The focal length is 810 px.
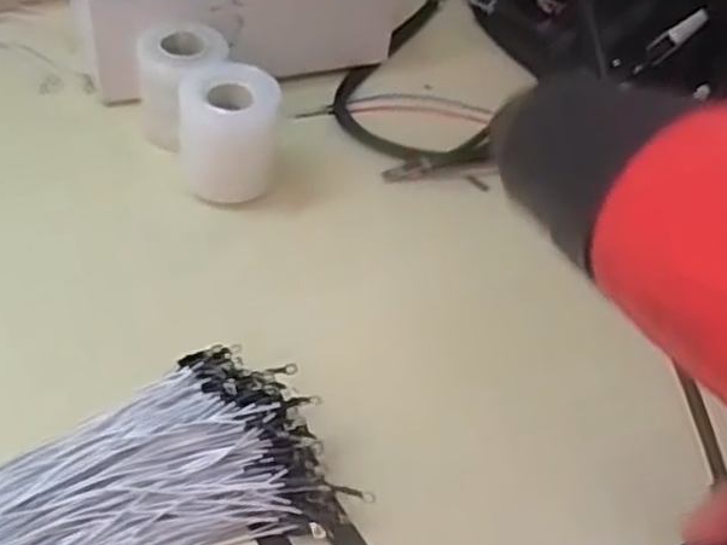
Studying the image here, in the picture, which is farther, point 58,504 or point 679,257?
point 58,504

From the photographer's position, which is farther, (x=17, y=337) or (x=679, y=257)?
(x=17, y=337)

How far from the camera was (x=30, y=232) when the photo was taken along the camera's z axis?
763 mm

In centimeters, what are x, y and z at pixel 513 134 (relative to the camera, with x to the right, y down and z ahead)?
(5.2, -4.8, 31.2)

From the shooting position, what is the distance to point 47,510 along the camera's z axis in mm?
347

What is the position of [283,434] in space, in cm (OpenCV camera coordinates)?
(-3.9, 7.8, 38.2)

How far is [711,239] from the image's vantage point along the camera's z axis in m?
0.216

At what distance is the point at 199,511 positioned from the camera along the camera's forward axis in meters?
0.362

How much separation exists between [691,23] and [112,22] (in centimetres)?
36.5

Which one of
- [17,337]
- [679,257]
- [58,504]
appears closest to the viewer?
[679,257]

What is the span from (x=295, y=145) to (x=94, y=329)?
32.9cm

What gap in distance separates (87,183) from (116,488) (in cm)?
49.7

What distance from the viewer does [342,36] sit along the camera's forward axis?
2.028 feet

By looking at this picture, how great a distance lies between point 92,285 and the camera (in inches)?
31.05

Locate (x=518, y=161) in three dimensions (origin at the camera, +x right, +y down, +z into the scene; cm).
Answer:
(5.3, -3.8, 30.7)

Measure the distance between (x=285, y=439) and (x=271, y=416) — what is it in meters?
0.013

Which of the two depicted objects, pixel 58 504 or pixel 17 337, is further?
pixel 17 337

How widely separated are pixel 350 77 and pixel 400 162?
0.327 feet

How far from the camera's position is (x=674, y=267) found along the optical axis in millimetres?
224

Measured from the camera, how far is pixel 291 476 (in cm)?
37.4

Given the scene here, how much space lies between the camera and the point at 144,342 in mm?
799

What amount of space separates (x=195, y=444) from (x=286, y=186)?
9.35 inches

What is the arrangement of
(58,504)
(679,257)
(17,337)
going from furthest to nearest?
(17,337), (58,504), (679,257)
